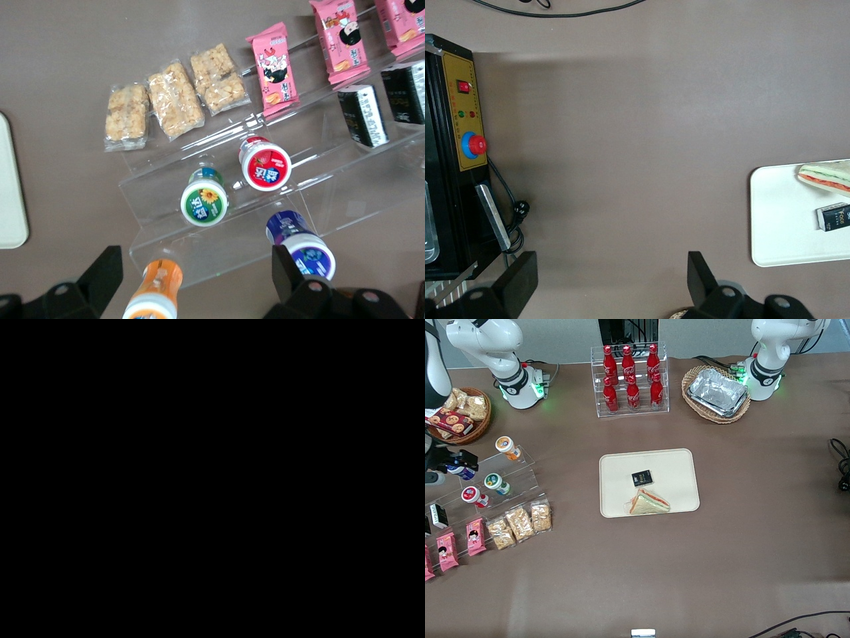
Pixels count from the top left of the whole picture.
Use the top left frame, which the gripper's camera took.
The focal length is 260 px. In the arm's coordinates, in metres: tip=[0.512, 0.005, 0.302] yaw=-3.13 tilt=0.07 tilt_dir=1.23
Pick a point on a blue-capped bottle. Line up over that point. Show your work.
Blue-capped bottle: pixel (302, 247)
Spot straight below the gripper: (210, 181)
Error right in the image ≈ 0.089 m
Error up in the image ≈ -0.048 m
Image right, in the arm's axes = (cos(yaw), sin(yaw)) = (cos(-3.13), sin(-3.13)) = (-1.000, -0.012)
Image up, in the arm's axes = (-sin(yaw), cos(yaw)) = (0.012, -1.000)
Move = error right × image right + error up × image up = 0.089 × (-1.000, -0.012) + (-0.048) × (0.012, -1.000) = (-0.090, 0.047) m
Target = tip + move = (0.512, 0.005) + (-0.090, 0.047) = (0.422, 0.052) m
Length of the move = √((-0.090)² + 0.047²) = 0.102 m
Already lined up (within 0.02 m)? 0.102 ≥ 0.02, so no
